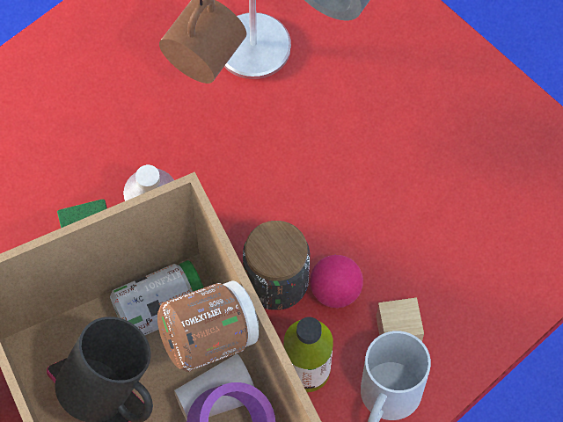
Operator: Tell me how far into the scene the point at (311, 16) sits, measured from the camera.
Robot: 6.9 ft
Operator: Could you estimate how far the mug located at (394, 371) is from the camera?
Robot: 6.1 ft
Operator: For this image, determine the depth of the point at (192, 394).
Robot: 5.9 ft
Operator: distance from camera to the jar located at (277, 264)?
Robot: 5.9 ft
Operator: What's the camera depth reading for the point at (557, 306)?
Robot: 6.2 ft
Operator: how far between the point at (179, 225) and the mug located at (394, 371)
Robot: 1.1 ft
Operator: From this vantage point, how far off is the point at (212, 275)?
Robot: 6.2 ft
